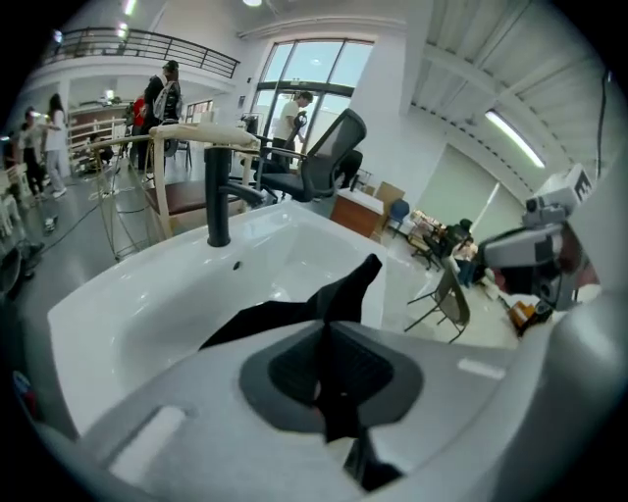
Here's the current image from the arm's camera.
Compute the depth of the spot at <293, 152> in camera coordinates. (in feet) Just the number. 2.6
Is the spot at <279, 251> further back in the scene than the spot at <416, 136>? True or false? False
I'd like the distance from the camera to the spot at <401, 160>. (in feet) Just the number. 9.4
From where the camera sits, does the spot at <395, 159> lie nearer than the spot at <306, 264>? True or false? False
